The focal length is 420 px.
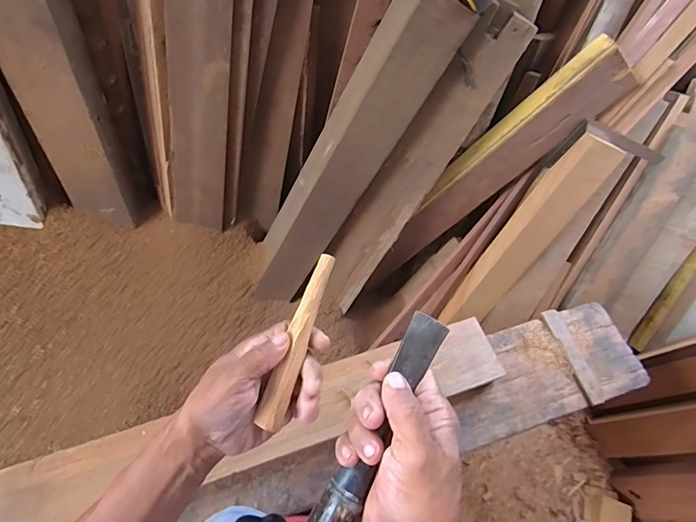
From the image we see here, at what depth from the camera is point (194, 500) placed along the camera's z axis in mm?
684

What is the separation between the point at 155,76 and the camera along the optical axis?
2.418 ft

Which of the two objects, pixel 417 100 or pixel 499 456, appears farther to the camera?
pixel 499 456

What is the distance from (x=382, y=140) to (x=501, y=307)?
0.62 metres

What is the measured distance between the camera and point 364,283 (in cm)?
110.4

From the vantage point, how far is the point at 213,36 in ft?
2.27

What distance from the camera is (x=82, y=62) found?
68.4cm

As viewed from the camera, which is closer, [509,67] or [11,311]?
[509,67]

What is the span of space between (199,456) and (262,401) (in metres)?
0.07

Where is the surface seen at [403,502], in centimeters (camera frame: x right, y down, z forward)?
(3.5, 15.3, 26.4)

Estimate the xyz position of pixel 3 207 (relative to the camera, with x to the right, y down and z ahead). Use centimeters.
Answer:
(-71.2, -11.0, 85.4)

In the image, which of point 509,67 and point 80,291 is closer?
point 509,67

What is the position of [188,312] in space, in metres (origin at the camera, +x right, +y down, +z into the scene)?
(-0.379, 0.122, 0.986)

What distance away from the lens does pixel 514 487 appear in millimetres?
1227

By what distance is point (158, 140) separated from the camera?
0.83 meters

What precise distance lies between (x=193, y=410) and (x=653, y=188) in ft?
3.79

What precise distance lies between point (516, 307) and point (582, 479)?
550 millimetres

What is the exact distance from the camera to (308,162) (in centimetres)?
88.1

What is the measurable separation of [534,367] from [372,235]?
0.45m

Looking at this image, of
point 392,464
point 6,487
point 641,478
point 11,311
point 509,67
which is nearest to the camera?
point 392,464

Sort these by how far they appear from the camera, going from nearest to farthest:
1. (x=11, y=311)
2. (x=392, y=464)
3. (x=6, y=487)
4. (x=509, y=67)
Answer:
(x=392, y=464) < (x=6, y=487) < (x=509, y=67) < (x=11, y=311)

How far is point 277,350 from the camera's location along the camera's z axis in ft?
1.19

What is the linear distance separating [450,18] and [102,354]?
988 mm
